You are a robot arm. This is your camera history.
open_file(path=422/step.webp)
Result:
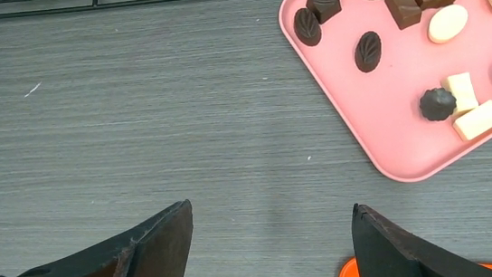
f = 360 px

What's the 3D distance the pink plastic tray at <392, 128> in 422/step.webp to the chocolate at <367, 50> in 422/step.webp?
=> approximately 3.0 inches
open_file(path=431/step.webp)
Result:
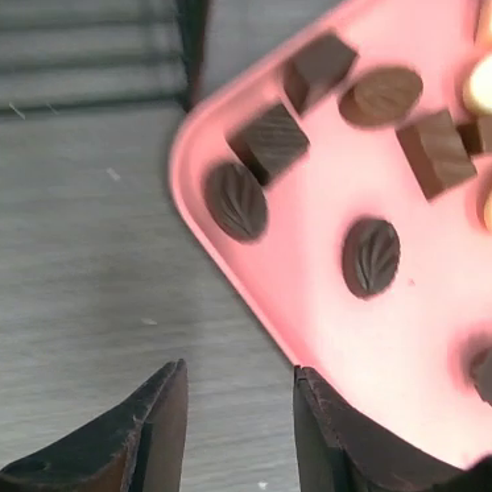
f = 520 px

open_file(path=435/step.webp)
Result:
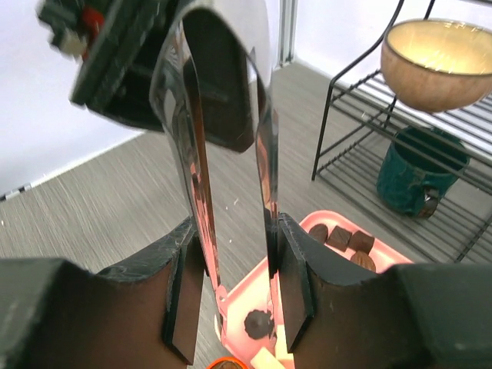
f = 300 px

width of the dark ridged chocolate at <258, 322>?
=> approximately 1.2 inches
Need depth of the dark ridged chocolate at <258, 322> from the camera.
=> approximately 12.3 inches
